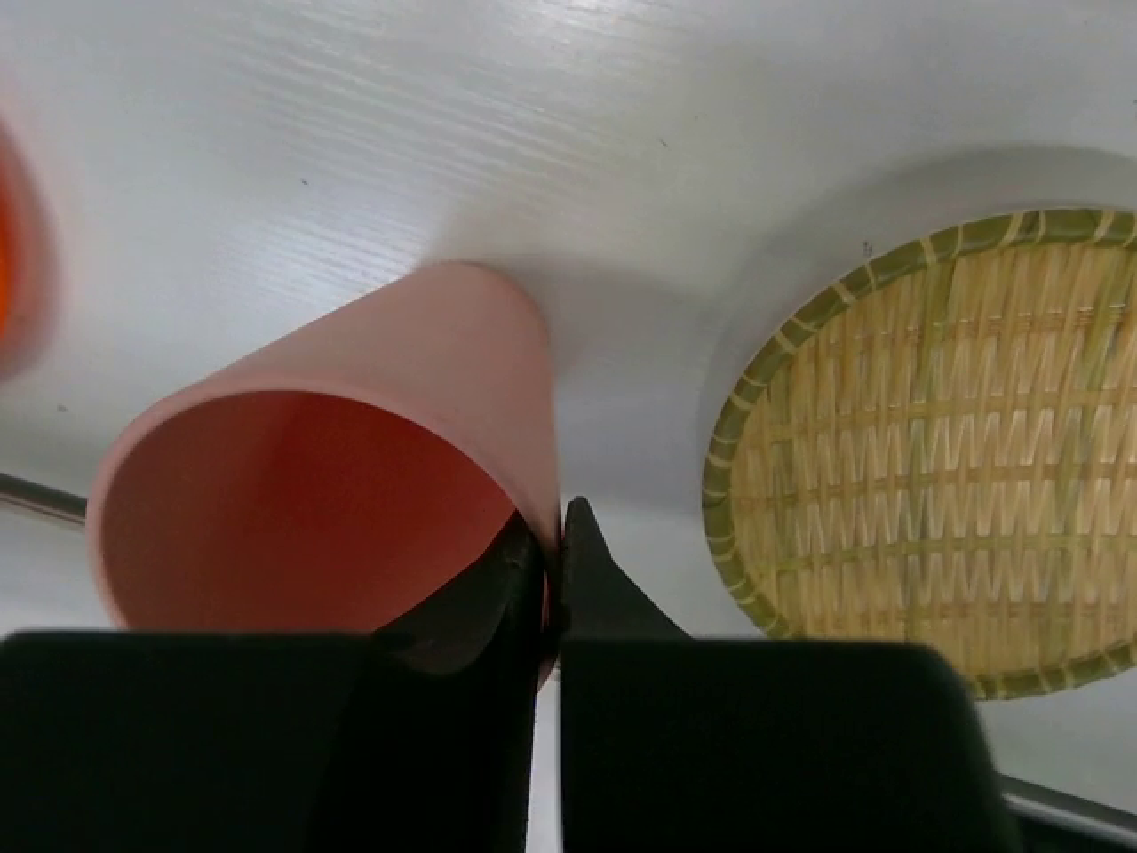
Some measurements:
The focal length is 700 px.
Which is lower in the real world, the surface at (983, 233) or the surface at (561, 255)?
the surface at (561, 255)
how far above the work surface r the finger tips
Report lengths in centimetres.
9.5 cm
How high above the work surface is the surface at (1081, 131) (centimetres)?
0.0 cm
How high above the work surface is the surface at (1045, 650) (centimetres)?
1.6 cm
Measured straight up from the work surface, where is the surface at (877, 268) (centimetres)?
2.1 cm
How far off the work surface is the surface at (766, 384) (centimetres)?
2.0 cm
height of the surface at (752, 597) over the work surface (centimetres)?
2.2 cm
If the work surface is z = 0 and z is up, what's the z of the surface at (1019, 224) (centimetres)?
2.1 cm
